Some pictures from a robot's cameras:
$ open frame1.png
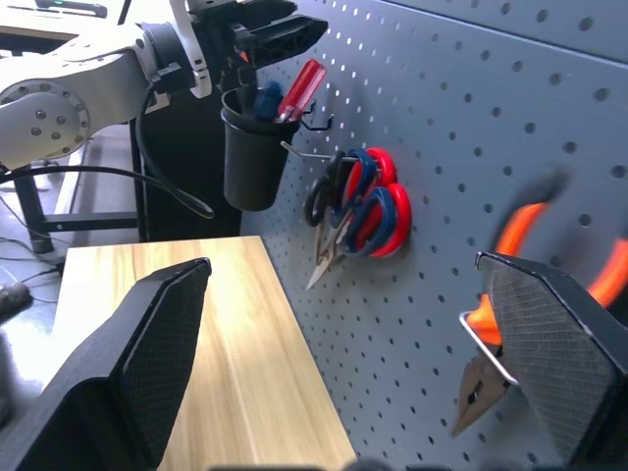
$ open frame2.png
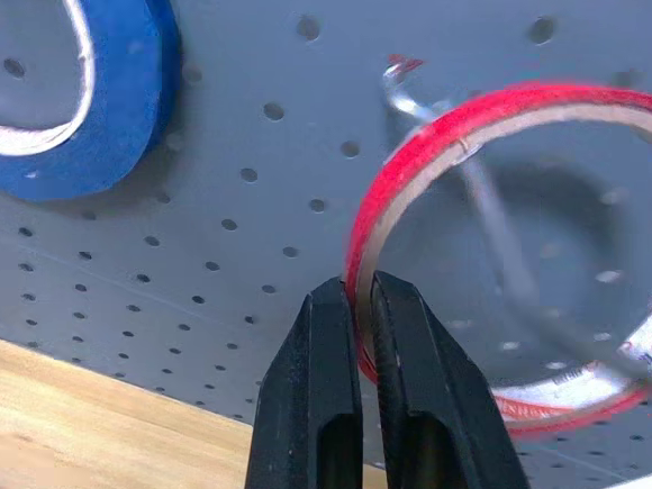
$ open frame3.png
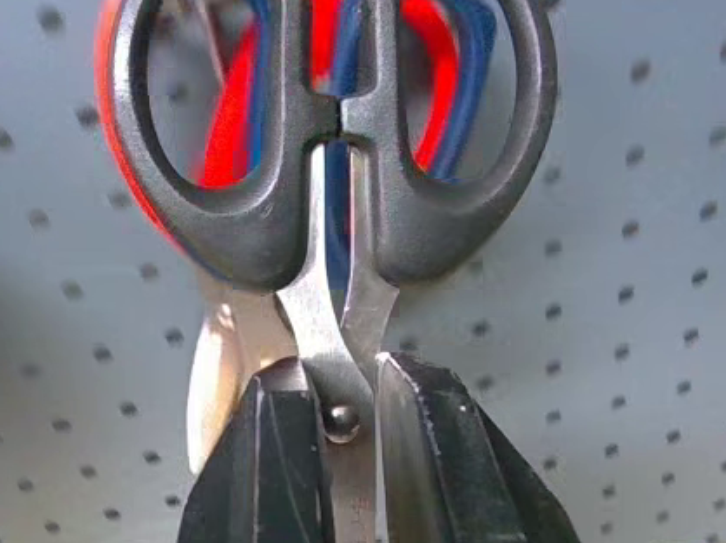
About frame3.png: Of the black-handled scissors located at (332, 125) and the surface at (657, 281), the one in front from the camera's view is the black-handled scissors located at (332, 125).
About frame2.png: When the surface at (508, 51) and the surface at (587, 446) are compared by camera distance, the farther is the surface at (587, 446).
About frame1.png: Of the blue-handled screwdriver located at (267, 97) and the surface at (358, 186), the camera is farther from the blue-handled screwdriver located at (267, 97).
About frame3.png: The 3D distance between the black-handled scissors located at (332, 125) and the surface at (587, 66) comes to 12.4 cm.
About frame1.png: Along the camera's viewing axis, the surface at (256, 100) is 37.3 cm out.
